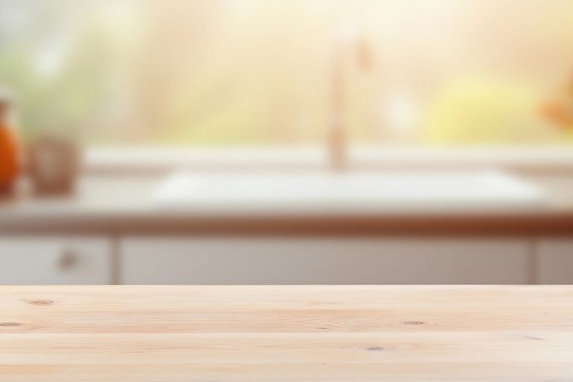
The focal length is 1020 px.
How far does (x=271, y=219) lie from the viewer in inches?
81.0

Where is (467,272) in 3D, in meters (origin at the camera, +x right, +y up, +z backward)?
(0.37, -0.17, -2.10)

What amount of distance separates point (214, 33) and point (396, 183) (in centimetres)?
71

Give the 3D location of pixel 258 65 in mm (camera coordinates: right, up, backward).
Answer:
(-81, 361, -2939)

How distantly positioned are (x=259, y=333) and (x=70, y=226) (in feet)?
4.16

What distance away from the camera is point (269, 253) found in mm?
2090

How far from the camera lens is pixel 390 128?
297 centimetres

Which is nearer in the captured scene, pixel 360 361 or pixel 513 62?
pixel 360 361

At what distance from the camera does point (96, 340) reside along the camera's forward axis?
825 millimetres

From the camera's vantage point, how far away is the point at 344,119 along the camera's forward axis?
2884 mm

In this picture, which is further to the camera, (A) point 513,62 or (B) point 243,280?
(A) point 513,62

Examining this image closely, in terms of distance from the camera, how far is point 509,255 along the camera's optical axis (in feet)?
6.88

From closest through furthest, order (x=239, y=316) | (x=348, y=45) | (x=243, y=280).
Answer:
(x=239, y=316) < (x=243, y=280) < (x=348, y=45)

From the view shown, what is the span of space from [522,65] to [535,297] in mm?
2006

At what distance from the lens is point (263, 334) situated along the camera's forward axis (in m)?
0.85

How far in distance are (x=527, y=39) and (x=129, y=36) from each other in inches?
44.6

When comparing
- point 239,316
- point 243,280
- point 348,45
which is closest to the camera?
point 239,316

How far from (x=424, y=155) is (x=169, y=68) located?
2.53ft

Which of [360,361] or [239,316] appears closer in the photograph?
[360,361]

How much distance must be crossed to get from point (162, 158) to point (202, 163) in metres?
0.12

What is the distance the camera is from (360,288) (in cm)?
106

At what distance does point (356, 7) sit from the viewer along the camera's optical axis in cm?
294

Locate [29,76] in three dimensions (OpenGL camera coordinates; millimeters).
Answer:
(-747, 332, -2944)
